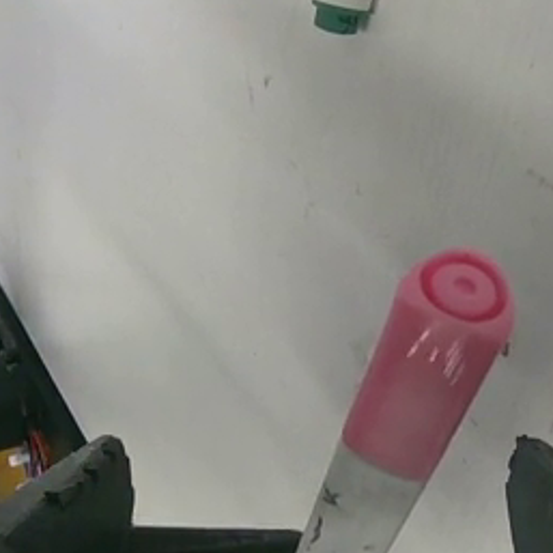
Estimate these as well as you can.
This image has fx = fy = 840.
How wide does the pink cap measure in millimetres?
12 mm
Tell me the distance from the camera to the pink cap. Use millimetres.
87 mm
